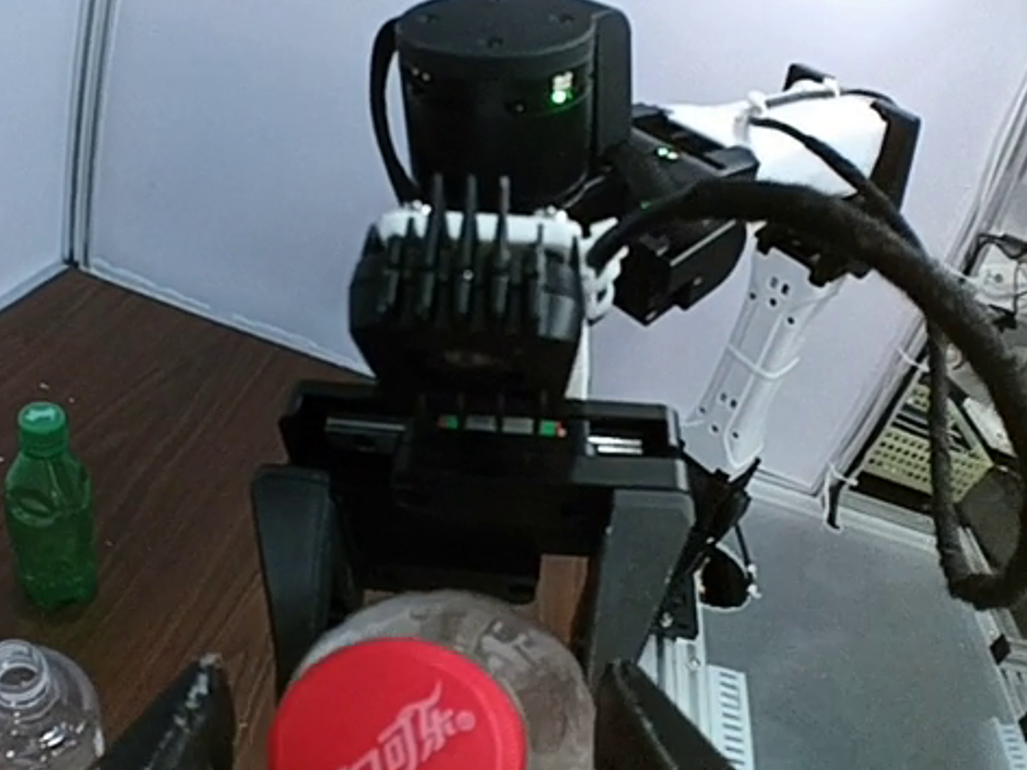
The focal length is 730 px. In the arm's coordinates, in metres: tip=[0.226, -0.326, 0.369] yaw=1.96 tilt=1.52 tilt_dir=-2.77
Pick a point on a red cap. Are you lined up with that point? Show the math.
Red cap: pixel (375, 734)
Going straight down, the gripper lands at: (414, 698)
Gap right in the image ≈ -0.007 m
Gap up in the image ≈ -0.008 m
Image right, in the arm's axes = (cos(yaw), sin(yaw)) = (cos(1.96), sin(1.96)) = (-0.379, 0.925)
Image up, in the arm's axes = (-sin(yaw), cos(yaw)) = (-0.925, -0.379)
Move = gap right × image right + gap up × image up = -0.007 × (-0.379, 0.925) + (-0.008) × (-0.925, -0.379) = (0.010, -0.003) m
Target = tip + move = (0.226, -0.326) + (0.010, -0.003) = (0.236, -0.329) m
Length of the move = √(0.010² + (-0.003)²) = 0.010 m
Lined up (within 0.02 m)? 0.010 < 0.02, so yes
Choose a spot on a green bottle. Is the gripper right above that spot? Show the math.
Green bottle: pixel (46, 481)
Going straight down, the gripper lands at: (414, 698)
Gap right in the image ≈ -0.180 m
Gap up in the image ≈ 0.252 m
Image right, in the arm's axes = (cos(yaw), sin(yaw)) = (cos(1.96), sin(1.96)) = (-0.379, 0.925)
Image up, in the arm's axes = (-sin(yaw), cos(yaw)) = (-0.925, -0.379)
Move = gap right × image right + gap up × image up = -0.180 × (-0.379, 0.925) + 0.252 × (-0.925, -0.379) = (-0.165, -0.262) m
Target = tip + move = (0.226, -0.326) + (-0.165, -0.262) = (0.061, -0.588) m
Length of the move = √((-0.165)² + (-0.262)²) = 0.310 m
Lined up (within 0.02 m)? 0.310 ≥ 0.02, so no
